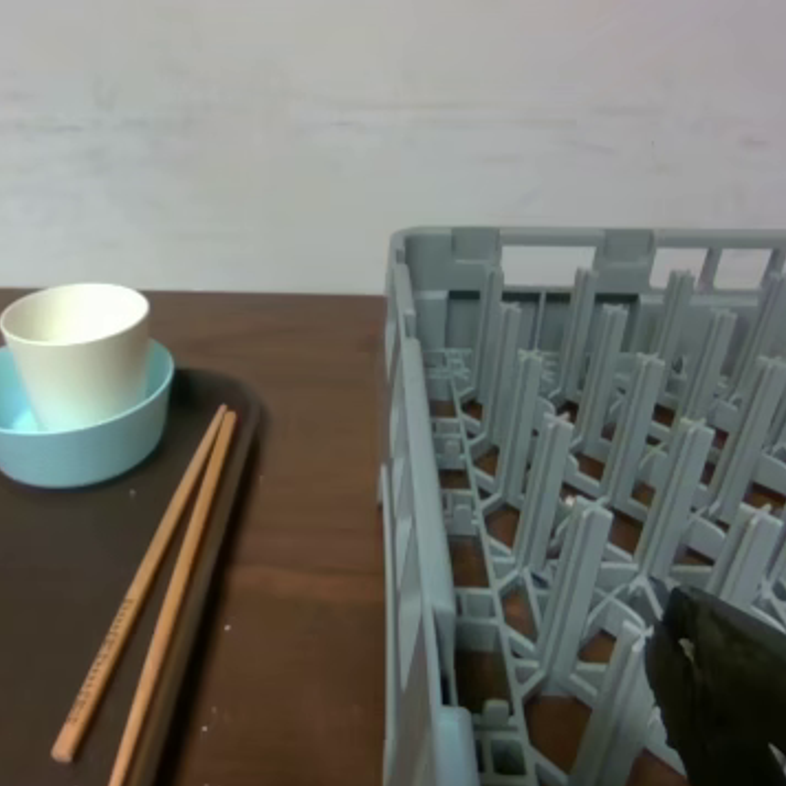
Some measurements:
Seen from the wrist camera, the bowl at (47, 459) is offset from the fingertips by 0.13 meters to the left.
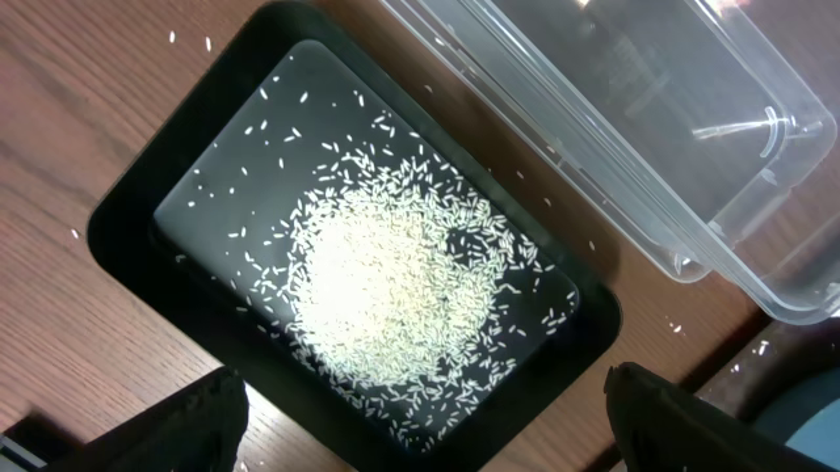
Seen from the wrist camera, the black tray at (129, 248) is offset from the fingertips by 0.18 meters to the left.
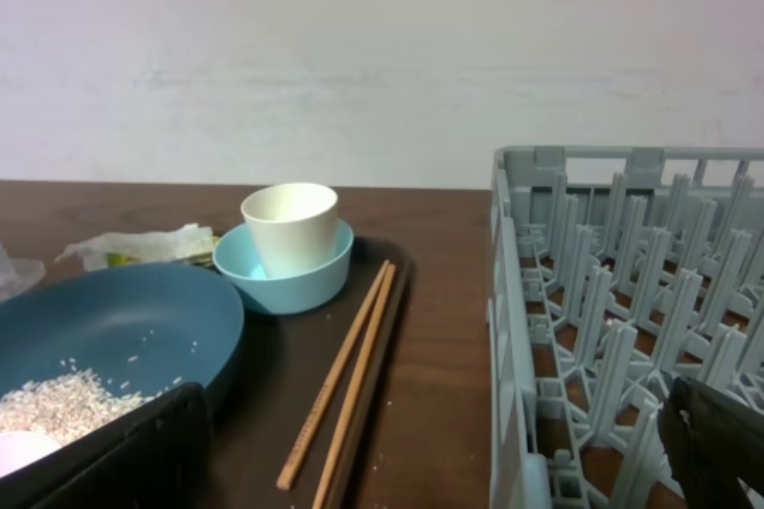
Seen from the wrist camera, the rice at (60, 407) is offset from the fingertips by 0.24 meters to the left.
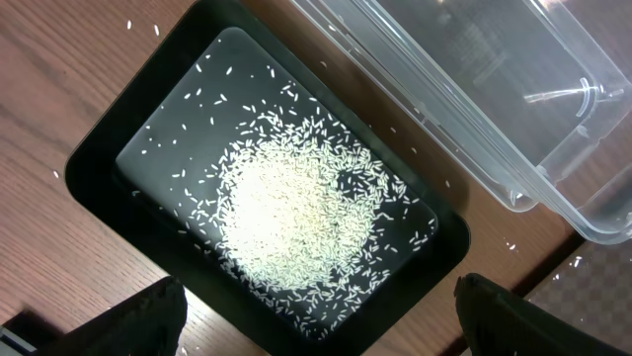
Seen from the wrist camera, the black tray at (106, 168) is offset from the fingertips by 0.18 meters to the left.
